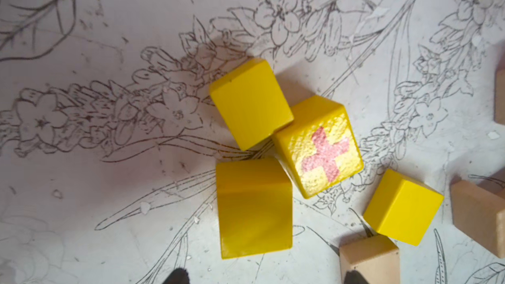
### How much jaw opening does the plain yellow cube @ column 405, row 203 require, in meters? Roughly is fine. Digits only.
0.03

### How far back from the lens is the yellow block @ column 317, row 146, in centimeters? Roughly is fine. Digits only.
11

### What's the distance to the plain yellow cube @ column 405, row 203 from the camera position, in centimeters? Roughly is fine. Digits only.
14

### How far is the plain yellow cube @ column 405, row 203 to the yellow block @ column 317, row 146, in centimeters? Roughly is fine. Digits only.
7

